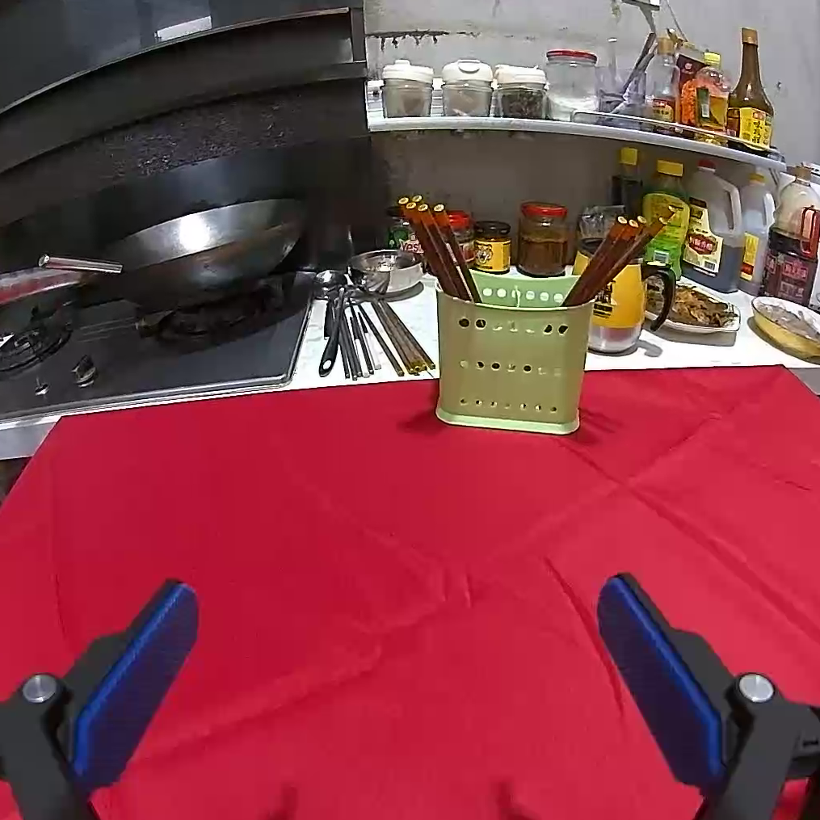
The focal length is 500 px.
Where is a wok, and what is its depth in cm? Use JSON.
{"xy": [179, 262], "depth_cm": 52.8}
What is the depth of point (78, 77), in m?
0.560
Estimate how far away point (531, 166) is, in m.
0.783
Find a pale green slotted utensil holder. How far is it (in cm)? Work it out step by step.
Location: (511, 353)
Edge pixels: (439, 349), (585, 356)
Span in pixels = sqrt((585 - 439)^2 + (356 - 349)^2) = 146 px
Real span: about 13.2 cm
Distance from the camera = focal length * real span / span in pixels = 500 * 13.2 / 146 = 45.2 cm
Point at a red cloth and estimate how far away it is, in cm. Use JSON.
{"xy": [399, 729], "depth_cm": 25.1}
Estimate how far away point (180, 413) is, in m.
0.525
